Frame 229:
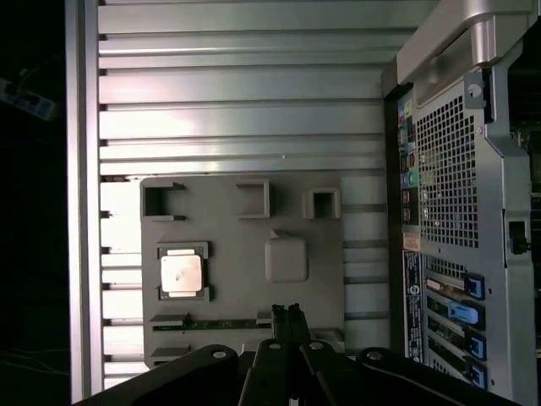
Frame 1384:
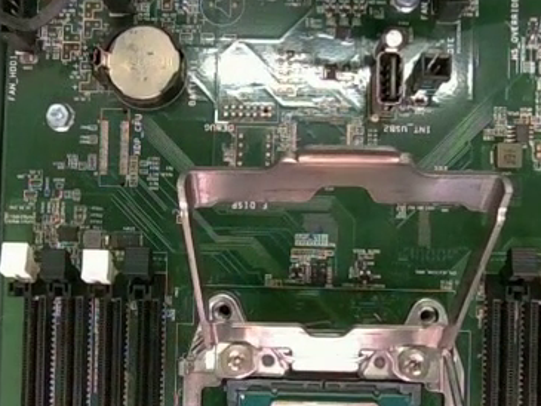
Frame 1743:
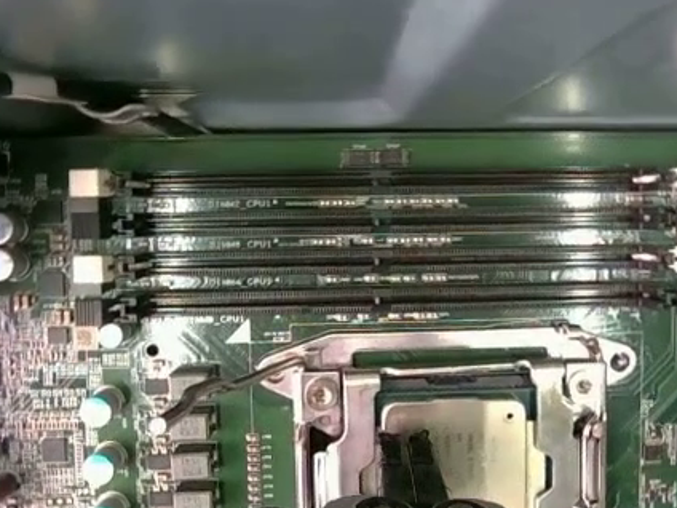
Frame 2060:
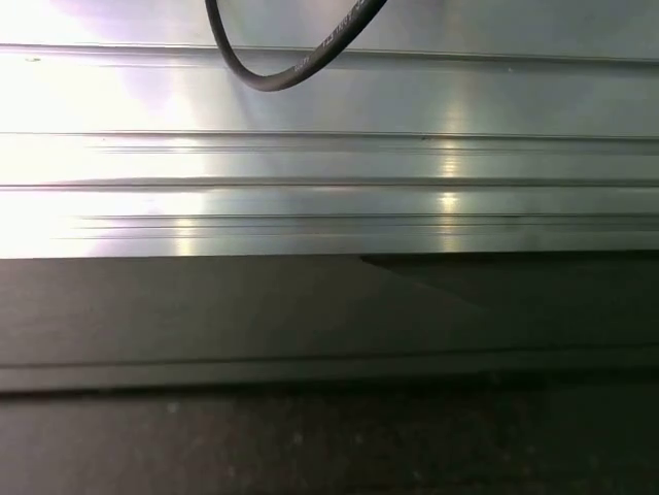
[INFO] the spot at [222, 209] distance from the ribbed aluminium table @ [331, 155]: 67 millimeters.
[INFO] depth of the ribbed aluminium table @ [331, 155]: 222 millimeters.
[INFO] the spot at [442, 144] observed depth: 227 millimeters.
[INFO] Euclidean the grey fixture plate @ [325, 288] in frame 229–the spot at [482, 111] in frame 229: 223 millimeters.
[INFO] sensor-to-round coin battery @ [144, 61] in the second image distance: 164 millimeters.
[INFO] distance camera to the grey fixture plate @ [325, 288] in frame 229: 362 millimeters.
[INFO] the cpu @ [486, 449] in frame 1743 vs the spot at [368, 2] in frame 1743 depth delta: 80 millimeters.
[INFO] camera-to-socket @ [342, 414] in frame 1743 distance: 168 millimeters.
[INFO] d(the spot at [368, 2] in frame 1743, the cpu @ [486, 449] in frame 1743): 123 millimeters.
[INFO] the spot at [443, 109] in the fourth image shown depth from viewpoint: 217 millimeters.
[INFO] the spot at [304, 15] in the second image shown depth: 170 millimeters.
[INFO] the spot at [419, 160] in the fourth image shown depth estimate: 229 millimeters.
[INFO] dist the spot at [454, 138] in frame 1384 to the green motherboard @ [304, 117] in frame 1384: 42 millimeters.
